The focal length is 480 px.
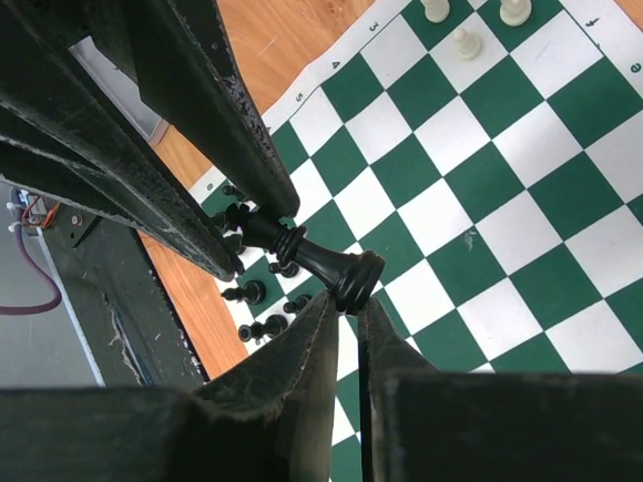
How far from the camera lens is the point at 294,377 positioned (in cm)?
8.3

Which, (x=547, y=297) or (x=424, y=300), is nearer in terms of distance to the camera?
(x=547, y=297)

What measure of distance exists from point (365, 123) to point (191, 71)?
0.232 metres

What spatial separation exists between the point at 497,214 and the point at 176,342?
29.8 centimetres

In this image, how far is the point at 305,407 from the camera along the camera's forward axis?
8.6cm

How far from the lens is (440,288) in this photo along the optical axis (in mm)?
294

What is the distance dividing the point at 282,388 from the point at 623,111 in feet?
0.824

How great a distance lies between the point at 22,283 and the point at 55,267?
6.8 cm

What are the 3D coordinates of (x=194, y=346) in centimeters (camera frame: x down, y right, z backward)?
(9.1, -10.8, -42.0)

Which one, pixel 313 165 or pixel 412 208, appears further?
pixel 313 165

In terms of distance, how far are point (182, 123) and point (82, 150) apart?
1.44 inches

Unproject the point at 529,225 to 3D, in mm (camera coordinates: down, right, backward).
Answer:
(-9, 121, -265)

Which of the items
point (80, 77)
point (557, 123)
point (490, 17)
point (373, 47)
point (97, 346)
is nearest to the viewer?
point (80, 77)

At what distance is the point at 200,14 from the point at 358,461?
30.3 centimetres

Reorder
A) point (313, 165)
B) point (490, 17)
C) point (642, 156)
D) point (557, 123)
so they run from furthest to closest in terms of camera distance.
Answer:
point (313, 165) → point (490, 17) → point (557, 123) → point (642, 156)

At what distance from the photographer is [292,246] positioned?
131 mm

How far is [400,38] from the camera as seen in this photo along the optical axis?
315 millimetres

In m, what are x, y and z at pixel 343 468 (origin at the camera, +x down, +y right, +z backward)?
(0.160, 0.016, -0.332)

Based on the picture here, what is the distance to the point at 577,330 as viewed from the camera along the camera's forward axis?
0.818ft

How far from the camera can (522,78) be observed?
0.270 meters

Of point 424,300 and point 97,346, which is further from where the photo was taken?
point 97,346

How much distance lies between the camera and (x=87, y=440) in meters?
0.033

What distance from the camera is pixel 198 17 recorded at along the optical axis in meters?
0.105
